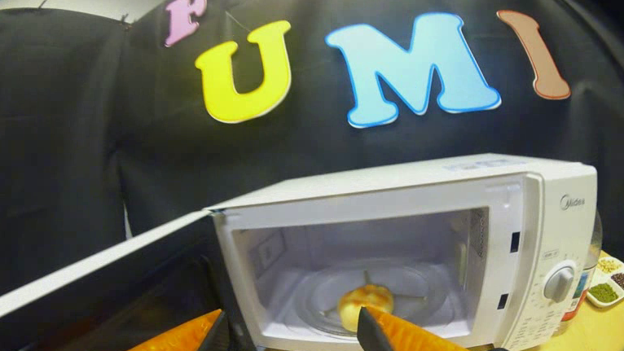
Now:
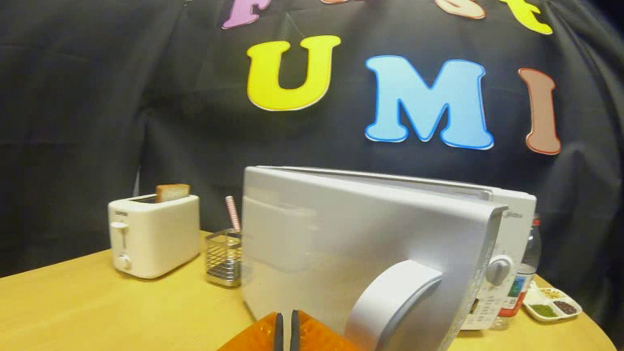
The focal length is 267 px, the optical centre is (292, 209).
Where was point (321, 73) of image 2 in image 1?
[279, 66]
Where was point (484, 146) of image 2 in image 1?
[491, 105]
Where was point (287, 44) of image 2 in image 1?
[233, 44]
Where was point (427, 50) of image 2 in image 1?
[390, 10]
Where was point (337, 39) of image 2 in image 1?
[286, 24]
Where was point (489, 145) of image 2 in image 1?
[496, 101]
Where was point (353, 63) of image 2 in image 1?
[311, 45]
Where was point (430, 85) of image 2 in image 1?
[407, 47]
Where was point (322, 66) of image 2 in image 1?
[277, 57]
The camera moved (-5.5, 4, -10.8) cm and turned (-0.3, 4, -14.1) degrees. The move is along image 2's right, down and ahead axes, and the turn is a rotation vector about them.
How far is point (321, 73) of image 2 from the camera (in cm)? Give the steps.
In image 1: (279, 66)
Lens distortion: too large to triangulate
Depth by eye ~ 67.2 cm
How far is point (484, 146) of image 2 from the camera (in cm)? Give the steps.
In image 1: (491, 105)
Lens distortion: too large to triangulate
Depth by eye ~ 53.3 cm
